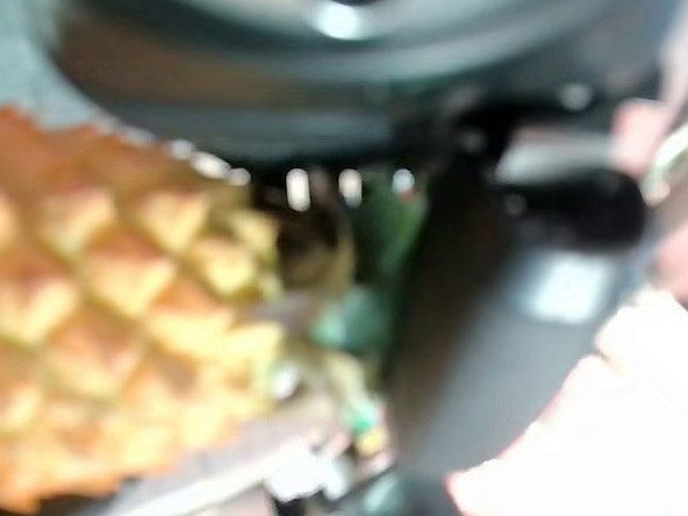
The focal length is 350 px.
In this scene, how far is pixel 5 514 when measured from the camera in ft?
0.310

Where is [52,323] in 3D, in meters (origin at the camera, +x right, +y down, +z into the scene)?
(-0.058, 0.013, 0.072)

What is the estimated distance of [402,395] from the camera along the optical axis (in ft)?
0.250

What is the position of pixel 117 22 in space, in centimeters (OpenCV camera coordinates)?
(-2.8, -2.9, 4.7)

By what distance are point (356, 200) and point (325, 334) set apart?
35 millimetres

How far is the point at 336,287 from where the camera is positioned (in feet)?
0.285

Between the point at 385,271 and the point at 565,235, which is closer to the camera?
the point at 565,235

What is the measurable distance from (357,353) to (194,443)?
0.046 metres

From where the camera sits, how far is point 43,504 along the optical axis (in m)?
0.098

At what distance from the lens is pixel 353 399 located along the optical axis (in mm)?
89

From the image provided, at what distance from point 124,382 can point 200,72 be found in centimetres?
6.5

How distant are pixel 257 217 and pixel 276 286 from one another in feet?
0.060

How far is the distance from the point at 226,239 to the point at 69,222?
0.103 feet

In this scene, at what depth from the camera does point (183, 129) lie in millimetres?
61

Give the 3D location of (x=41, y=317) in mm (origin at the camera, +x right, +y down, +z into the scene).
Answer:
(-60, 12, 71)

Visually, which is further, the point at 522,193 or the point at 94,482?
the point at 94,482

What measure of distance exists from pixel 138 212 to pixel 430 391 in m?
0.075

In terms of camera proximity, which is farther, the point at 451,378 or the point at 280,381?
the point at 280,381

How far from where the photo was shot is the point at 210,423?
0.283 feet

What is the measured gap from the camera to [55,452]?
79 millimetres

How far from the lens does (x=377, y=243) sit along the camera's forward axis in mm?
87
